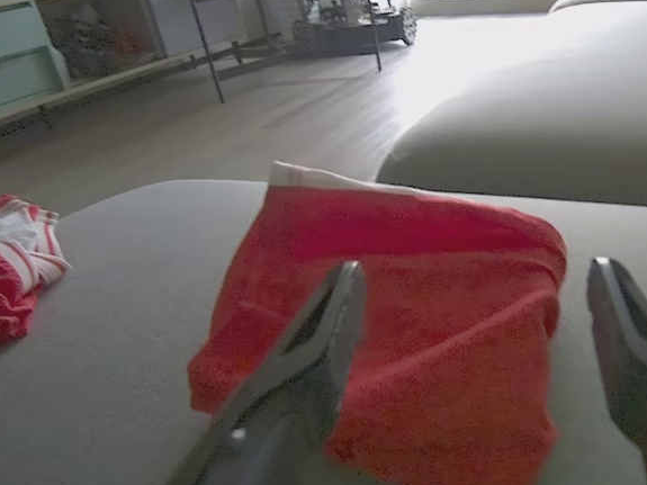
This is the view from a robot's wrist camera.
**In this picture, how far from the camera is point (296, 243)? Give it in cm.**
Approximately 29.6 cm

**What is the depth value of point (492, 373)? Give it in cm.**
Approximately 21.2 cm

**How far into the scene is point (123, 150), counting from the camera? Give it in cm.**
Approximately 207.9 cm

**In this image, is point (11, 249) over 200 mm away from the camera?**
Yes

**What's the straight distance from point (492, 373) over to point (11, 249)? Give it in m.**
Approximately 0.361 m

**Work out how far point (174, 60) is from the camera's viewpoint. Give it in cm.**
Approximately 259.4 cm

